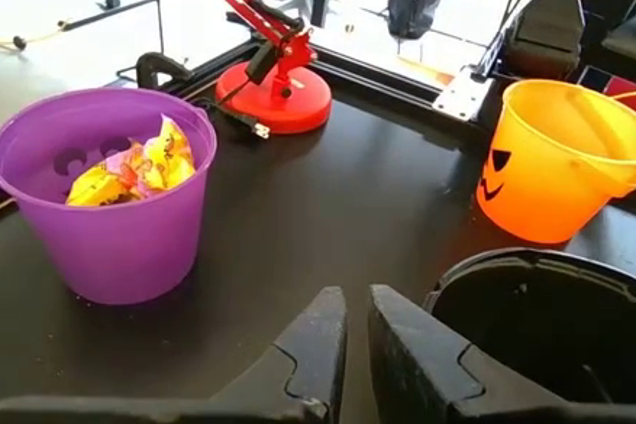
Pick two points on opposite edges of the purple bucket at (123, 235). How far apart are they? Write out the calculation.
True size ≈ 16.1 cm
Opposite edges: (74, 291), (114, 88)
Apparent size = √((114 - 74)² + (291 - 88)²) = 207 px
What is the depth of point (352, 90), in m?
0.657
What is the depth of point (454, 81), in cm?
68.1
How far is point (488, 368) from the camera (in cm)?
6.6
